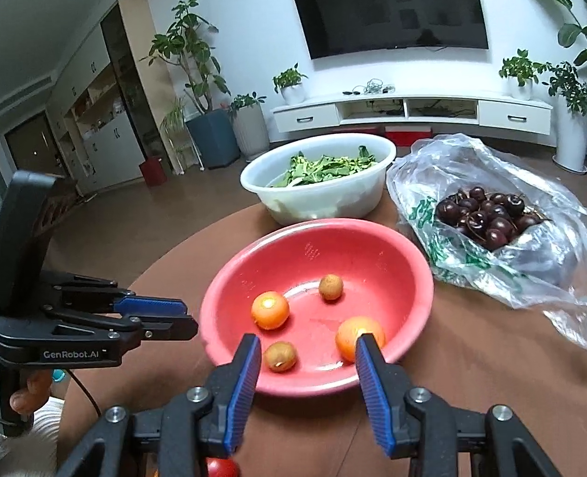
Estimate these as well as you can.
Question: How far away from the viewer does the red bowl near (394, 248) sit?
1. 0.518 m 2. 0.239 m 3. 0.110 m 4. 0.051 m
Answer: 2.

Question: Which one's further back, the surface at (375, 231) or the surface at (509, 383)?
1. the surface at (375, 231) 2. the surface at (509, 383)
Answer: 1.

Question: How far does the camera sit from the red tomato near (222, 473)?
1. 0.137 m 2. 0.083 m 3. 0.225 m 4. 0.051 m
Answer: 1.

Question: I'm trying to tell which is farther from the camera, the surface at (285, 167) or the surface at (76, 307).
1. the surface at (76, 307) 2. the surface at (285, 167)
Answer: 2.

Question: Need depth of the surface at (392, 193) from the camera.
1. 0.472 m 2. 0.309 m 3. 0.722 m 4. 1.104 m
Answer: 2.

